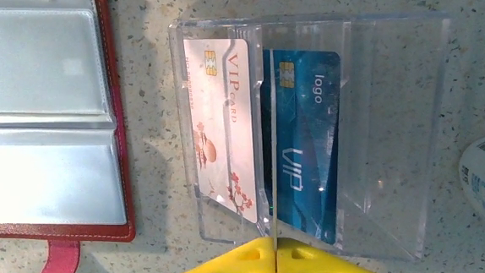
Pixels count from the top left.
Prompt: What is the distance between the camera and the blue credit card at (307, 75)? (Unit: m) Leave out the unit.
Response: 0.134

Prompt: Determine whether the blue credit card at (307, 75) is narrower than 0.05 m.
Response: Yes.

